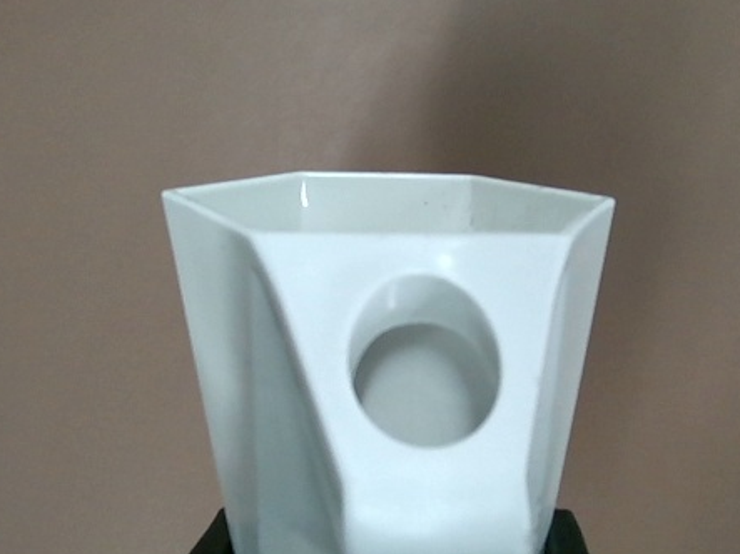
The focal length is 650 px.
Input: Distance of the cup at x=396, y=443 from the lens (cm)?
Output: 11.2 cm
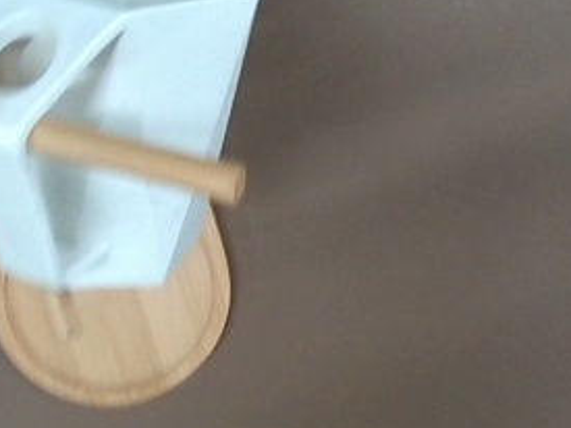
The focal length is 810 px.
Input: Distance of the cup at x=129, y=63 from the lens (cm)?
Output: 21.6 cm
